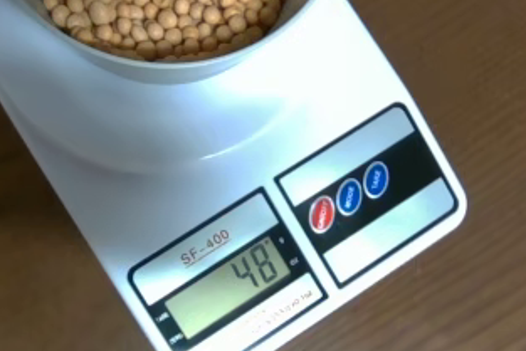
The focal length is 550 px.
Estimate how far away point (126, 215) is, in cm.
22.1
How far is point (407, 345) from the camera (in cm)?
24.7
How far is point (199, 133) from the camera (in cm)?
21.4
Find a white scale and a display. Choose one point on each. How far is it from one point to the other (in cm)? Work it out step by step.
White scale: at (256, 185), depth ≈ 22.8 cm
Display: at (256, 271), depth ≈ 22.8 cm
Gap in the image plane ≈ 3.6 cm
Depth gap = 22.8 - 22.8 = 0.0 cm
Total distance = sqrt(gap in the image plane^2 + depth gap^2) = sqrt(3.6^2 + 0.0^2) = 3.6 cm
